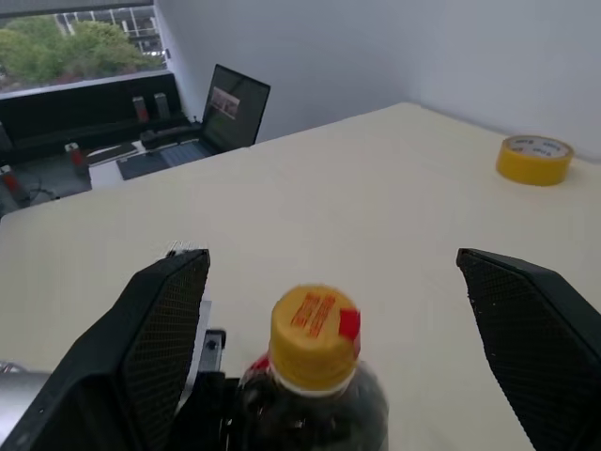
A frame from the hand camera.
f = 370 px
From the viewpoint of this photo, the spot at 294,326 is 10 cm away.
For the spot at 480,313 versus the spot at 229,125, the deeper object is the spot at 229,125.
The spot at 474,128 has a depth from the camera of 70 cm.
Seen from the camera, the spot at 275,370 lies at a depth of 11 cm.
The distance from the camera to the spot at 165,392 is 7 cm.
The spot at 303,405 has a depth from the camera of 11 cm.
